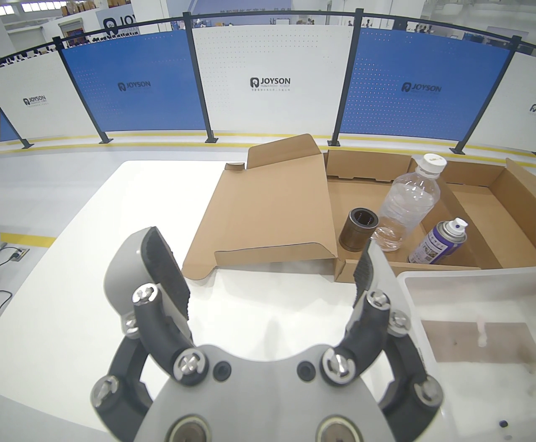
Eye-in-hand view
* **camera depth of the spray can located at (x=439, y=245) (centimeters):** 29.2
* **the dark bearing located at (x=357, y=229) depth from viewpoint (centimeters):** 33.6
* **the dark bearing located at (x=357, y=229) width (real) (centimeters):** 4.7
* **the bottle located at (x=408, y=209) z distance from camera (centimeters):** 29.7
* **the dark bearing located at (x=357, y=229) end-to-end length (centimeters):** 8.4
